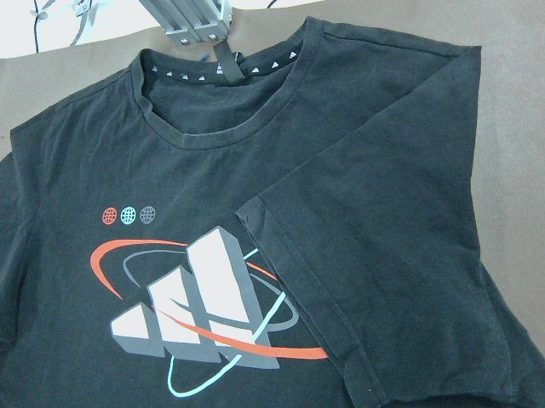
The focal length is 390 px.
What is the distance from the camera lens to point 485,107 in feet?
1.003

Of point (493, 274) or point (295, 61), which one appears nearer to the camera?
point (493, 274)

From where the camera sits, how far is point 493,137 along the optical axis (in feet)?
0.980

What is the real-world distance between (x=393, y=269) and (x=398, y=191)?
0.061 m

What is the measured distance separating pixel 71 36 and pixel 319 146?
1.760ft

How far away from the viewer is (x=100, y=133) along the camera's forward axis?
1.414 ft

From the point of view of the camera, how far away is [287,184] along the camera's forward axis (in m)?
0.340

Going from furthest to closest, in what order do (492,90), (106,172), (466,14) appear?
(106,172) → (466,14) → (492,90)

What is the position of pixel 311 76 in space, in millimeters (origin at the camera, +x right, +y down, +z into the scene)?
(34, -116, 360)

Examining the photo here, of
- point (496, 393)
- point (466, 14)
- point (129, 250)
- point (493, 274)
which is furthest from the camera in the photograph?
point (129, 250)

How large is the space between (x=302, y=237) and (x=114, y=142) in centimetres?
23.6

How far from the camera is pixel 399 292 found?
0.279 metres

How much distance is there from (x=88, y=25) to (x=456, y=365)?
67.8 centimetres

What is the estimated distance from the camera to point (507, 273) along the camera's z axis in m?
0.273

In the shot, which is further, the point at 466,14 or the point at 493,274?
the point at 466,14

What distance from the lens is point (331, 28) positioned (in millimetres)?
360

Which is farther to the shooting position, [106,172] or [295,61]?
[106,172]

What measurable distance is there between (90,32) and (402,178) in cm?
56.5

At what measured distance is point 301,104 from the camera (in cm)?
35.7

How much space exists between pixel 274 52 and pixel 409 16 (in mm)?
124

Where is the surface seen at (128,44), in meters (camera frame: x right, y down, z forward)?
(-0.167, -0.182, 0.451)

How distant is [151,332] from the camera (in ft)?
1.148

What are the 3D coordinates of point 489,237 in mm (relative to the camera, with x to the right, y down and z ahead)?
(155, 25, 283)
